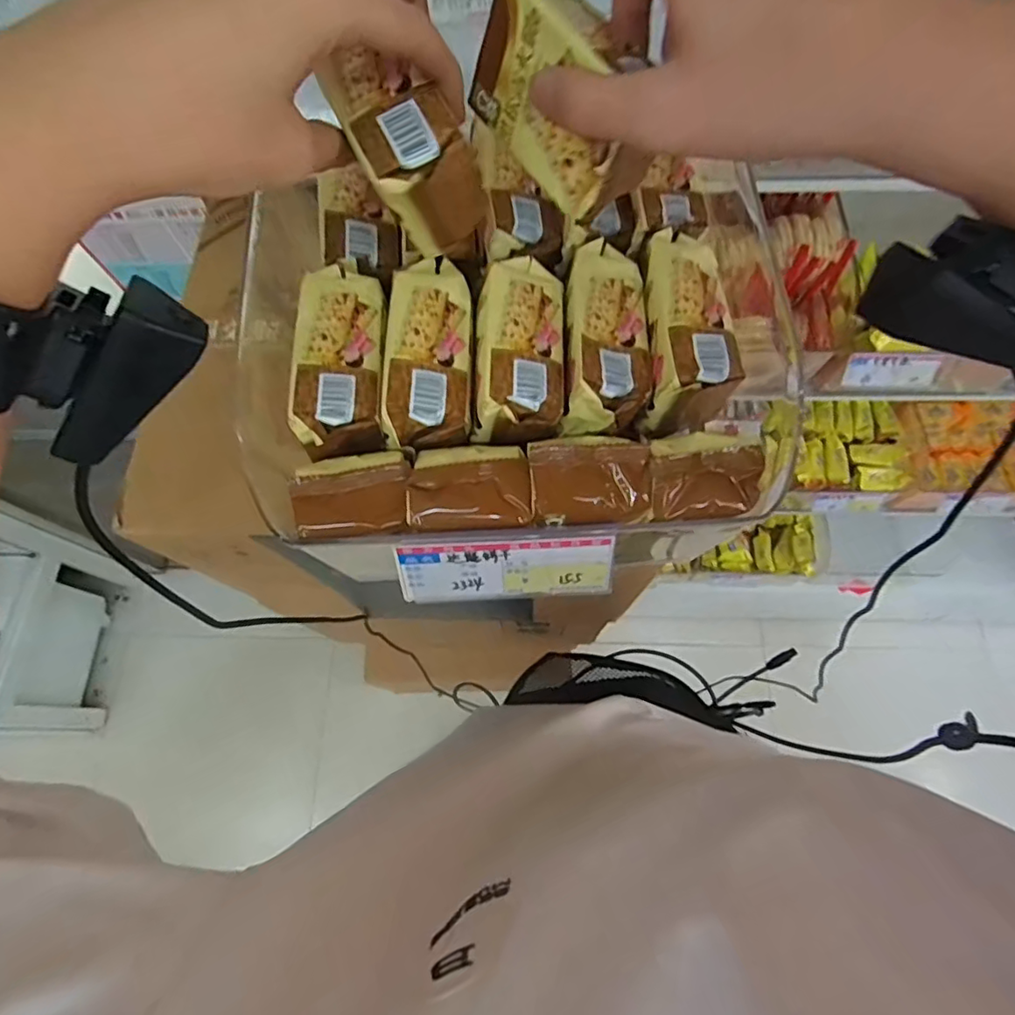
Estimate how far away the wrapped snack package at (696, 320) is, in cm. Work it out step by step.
Opposite edges: (667, 228), (661, 438)
Actual span ≈ 11.0 cm
Span in the image = sqrt((667 - 661)^2 + (438 - 228)^2) = 210 px
Focal length ≈ 580 px
Depth = focal length * actual span / span in the image = 580 * 11.0 / 210 = 30.4 cm
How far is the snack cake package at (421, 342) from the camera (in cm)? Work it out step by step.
Opposite edges: (430, 259), (425, 449)
Actual span ≈ 9.7 cm
Span in the image = sqrt((430 - 425)^2 + (449 - 259)^2) = 190 px
Depth = focal length * actual span / span in the image = 580 * 9.7 / 190 = 29.6 cm
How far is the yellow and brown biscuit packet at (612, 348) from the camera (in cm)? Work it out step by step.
Opposite edges: (604, 239), (597, 434)
Actual span ≈ 10.4 cm
Span in the image = sqrt((604 - 597)^2 + (434 - 239)^2) = 195 px
Depth = focal length * actual span / span in the image = 580 * 10.4 / 195 = 30.9 cm
